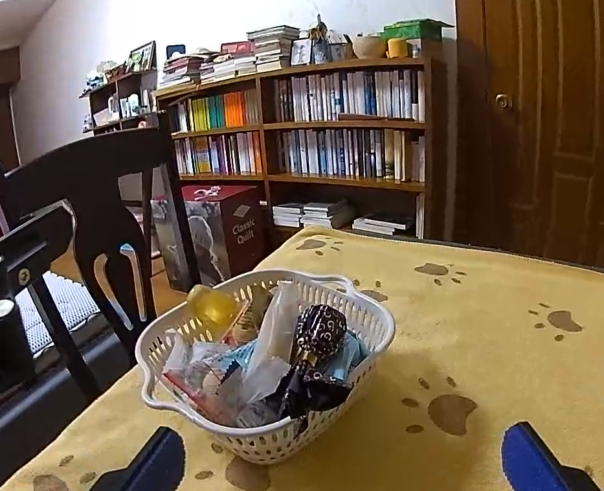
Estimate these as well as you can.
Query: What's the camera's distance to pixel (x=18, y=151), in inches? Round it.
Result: 178 in
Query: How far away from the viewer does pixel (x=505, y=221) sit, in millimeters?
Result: 1607 mm
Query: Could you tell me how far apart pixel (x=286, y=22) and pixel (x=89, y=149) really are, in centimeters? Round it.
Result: 155 cm
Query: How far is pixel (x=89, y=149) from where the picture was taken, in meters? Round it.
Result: 0.68 m
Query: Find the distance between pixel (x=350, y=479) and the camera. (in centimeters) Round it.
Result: 23 cm
